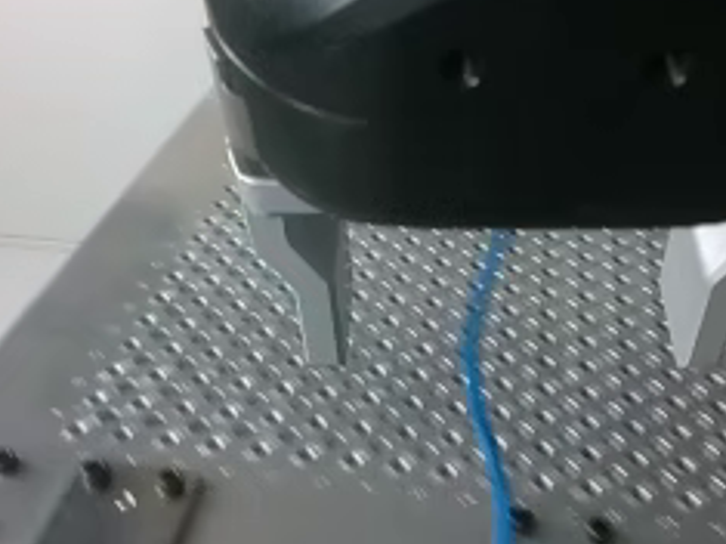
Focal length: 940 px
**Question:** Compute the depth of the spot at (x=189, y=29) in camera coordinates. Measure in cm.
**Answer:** about 149.3 centimeters

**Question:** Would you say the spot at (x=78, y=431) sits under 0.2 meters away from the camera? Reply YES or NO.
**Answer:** NO

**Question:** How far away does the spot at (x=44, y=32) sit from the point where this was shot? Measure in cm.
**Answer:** about 155.5 centimeters

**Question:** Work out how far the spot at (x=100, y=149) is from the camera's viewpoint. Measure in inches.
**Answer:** about 65.7 inches

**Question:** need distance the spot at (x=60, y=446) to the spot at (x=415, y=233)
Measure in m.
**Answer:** about 0.234 meters

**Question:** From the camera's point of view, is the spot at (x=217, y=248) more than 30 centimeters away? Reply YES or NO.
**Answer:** YES

